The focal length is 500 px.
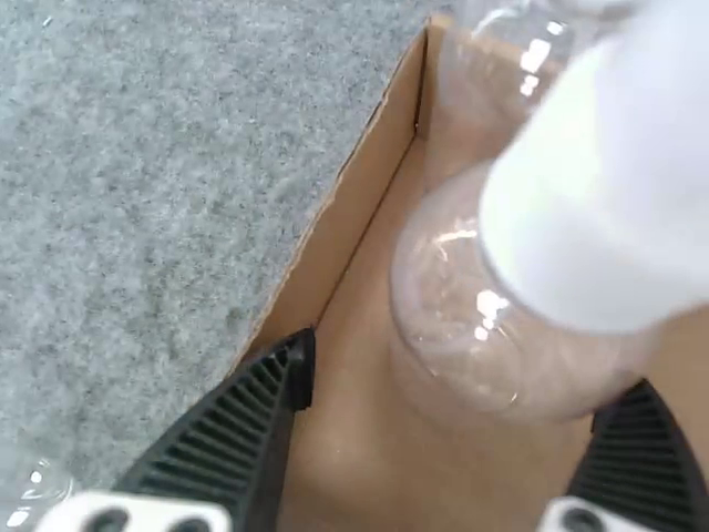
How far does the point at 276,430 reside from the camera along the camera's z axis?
4.00 inches

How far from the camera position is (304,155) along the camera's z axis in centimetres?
19.6

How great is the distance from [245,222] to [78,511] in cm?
12.6

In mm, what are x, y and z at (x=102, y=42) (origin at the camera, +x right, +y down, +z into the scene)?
(-115, -98, 219)

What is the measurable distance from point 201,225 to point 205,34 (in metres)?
0.09

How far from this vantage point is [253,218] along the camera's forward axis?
0.616 ft

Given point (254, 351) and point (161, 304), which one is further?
point (161, 304)

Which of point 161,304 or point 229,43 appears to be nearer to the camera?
point 161,304

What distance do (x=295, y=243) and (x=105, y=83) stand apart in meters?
0.11

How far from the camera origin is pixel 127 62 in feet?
0.70

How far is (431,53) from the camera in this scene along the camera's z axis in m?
0.15

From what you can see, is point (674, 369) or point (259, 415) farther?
point (674, 369)

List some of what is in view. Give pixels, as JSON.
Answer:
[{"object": "clear bottle", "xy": [454, 333]}]

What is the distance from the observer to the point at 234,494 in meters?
0.08

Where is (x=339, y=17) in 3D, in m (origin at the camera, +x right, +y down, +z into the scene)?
(-0.011, -0.109, 0.219)

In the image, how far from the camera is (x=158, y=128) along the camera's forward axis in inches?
7.99

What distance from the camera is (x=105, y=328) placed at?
0.576ft

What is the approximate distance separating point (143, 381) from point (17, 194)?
9.5 centimetres
